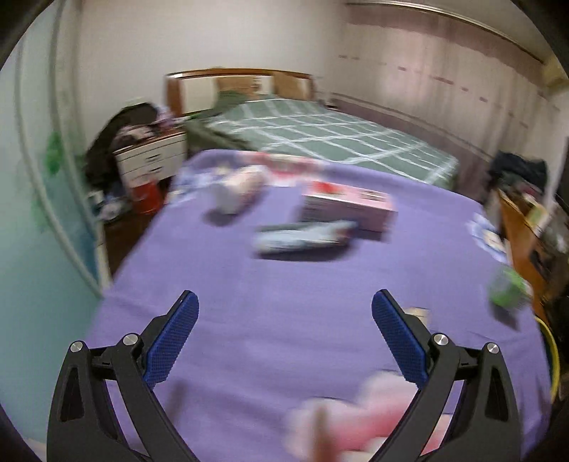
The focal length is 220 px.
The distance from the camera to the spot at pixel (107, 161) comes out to 119.7 cm.
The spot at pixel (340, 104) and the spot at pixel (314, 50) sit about 97.6 cm from each other.
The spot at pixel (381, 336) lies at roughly 16.4 cm from the camera.
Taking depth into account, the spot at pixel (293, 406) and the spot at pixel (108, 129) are 187.4 cm apart.
